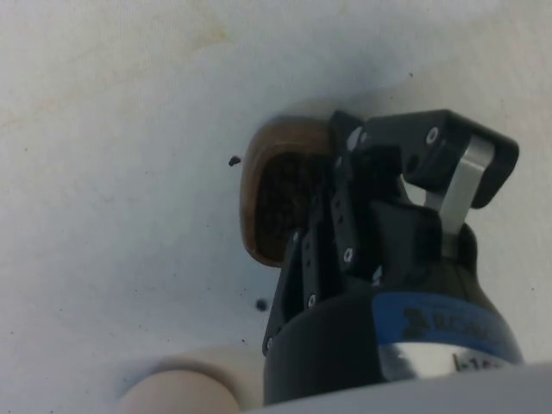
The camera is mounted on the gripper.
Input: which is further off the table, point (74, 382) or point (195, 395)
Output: Of point (74, 382) and point (195, 395), point (195, 395) is higher.
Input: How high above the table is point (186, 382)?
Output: Measured up from the table, point (186, 382) is at 2.3cm.
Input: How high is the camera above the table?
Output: The camera is 22.1cm above the table.
